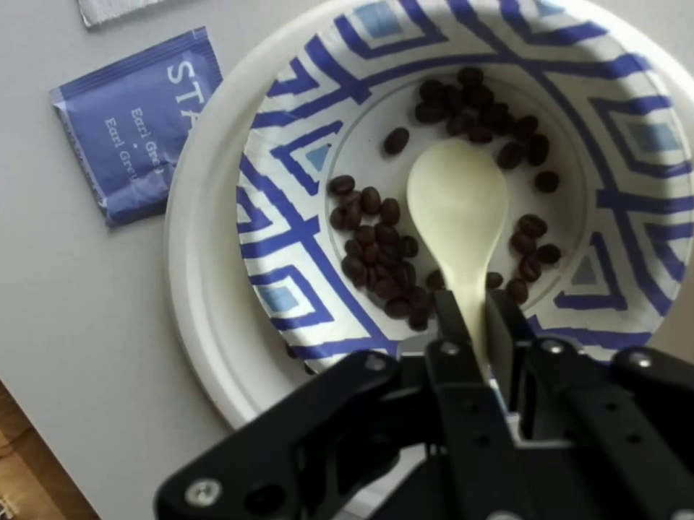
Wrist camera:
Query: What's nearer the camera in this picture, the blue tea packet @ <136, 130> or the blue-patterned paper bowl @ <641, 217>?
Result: The blue-patterned paper bowl.
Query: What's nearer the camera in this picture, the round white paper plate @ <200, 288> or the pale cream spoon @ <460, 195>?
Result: The pale cream spoon.
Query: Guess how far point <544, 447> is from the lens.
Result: 9.4 cm.
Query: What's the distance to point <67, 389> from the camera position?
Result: 28.2 cm.
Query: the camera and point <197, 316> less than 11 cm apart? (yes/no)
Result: No.
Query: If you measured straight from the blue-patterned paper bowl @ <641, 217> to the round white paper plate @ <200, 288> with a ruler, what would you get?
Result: 16.9 cm.
